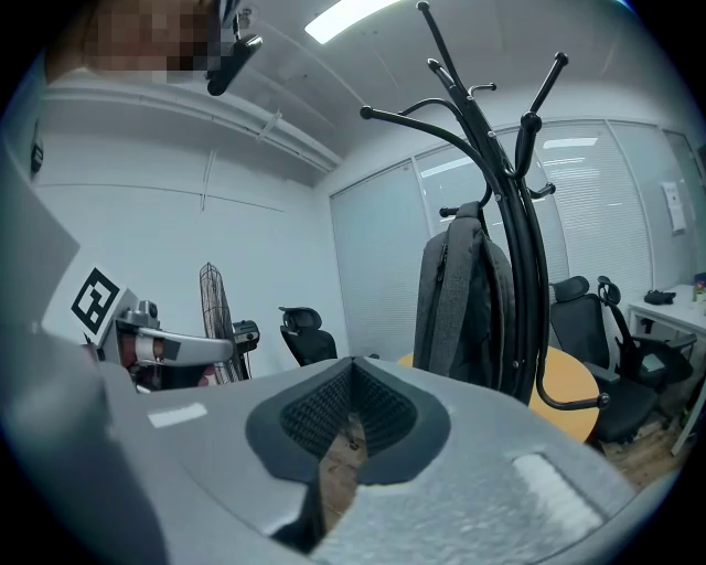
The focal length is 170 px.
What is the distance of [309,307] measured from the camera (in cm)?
176.2

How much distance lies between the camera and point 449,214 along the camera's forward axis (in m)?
0.293

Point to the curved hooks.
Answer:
[502,155]

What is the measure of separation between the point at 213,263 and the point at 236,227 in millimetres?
391

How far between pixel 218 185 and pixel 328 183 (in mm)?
1277

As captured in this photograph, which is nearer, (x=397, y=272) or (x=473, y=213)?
(x=473, y=213)

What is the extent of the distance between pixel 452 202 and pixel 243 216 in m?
1.900

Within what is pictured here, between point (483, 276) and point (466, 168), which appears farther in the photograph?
point (466, 168)

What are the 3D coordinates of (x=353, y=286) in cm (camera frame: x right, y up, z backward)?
(-0.2, -11.2, -185.2)

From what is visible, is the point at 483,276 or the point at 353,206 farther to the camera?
the point at 353,206

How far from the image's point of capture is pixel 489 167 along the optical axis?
0.181 metres

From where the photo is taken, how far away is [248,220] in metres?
1.411

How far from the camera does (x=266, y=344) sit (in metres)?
1.375

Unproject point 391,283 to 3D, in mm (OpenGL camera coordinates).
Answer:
(362, -66, -1597)

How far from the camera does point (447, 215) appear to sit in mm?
300

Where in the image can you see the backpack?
(470, 298)

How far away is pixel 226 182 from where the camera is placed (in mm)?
1248

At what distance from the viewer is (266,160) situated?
1626 mm

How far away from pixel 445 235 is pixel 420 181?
1.507m
